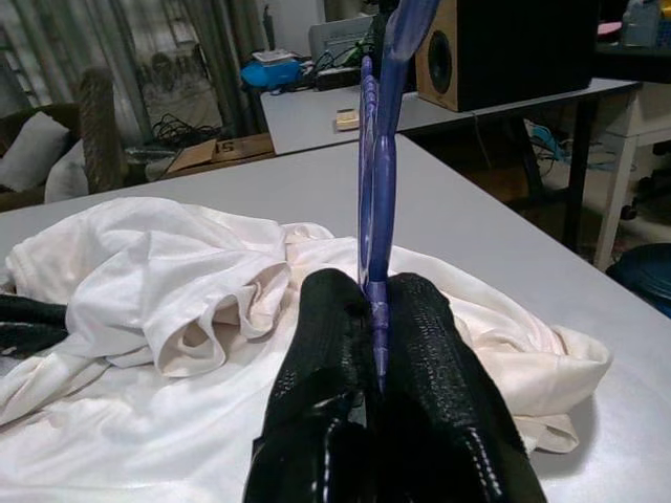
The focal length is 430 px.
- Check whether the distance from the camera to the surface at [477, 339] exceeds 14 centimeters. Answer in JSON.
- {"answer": true}
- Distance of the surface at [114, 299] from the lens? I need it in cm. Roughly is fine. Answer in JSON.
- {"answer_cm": 29}
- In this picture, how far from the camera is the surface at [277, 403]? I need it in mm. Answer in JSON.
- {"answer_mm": 62}
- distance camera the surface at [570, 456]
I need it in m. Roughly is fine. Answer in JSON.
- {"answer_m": 0.20}
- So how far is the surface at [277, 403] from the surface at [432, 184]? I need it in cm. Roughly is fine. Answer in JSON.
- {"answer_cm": 49}
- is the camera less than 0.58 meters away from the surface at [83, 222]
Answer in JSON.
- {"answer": true}
